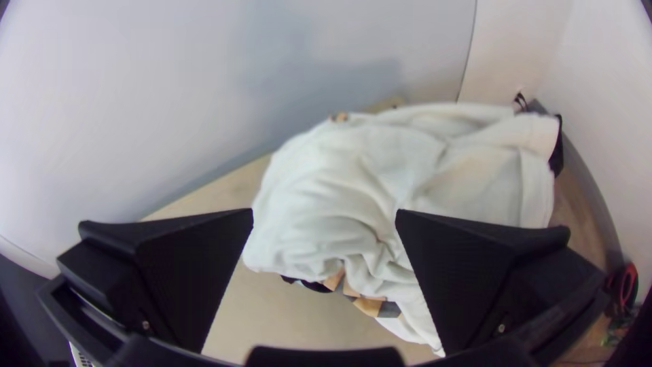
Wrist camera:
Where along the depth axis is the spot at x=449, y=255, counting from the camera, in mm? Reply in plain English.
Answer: I'd say 63 mm.
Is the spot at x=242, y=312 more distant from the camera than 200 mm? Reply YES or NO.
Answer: YES.
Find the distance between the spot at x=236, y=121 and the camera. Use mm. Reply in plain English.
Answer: I'd estimate 376 mm.
